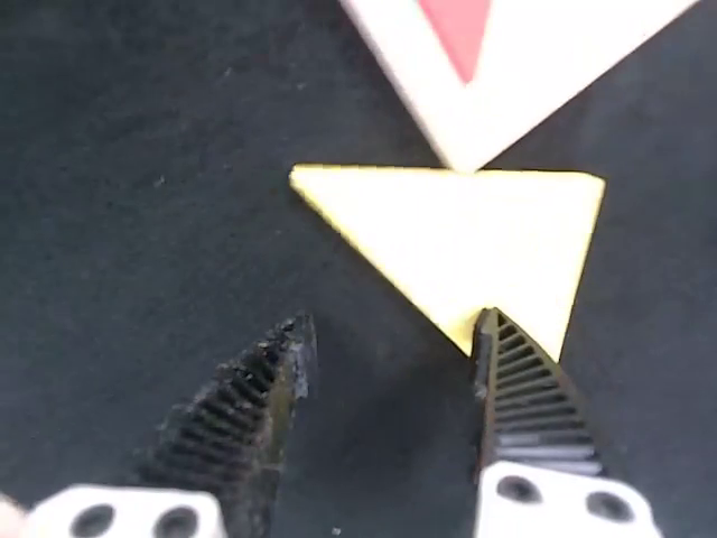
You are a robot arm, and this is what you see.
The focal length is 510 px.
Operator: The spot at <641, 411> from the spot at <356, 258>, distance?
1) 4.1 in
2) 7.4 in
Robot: 1) 4.1 in
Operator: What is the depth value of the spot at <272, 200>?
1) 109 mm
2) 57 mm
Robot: 1) 109 mm
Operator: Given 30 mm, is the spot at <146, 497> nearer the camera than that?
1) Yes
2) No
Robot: 2) No
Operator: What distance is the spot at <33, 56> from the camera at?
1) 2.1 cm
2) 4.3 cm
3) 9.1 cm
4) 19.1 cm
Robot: 3) 9.1 cm
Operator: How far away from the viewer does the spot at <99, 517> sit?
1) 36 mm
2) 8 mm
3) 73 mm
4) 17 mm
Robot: 3) 73 mm
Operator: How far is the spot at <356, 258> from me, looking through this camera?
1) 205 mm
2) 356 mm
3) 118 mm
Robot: 3) 118 mm
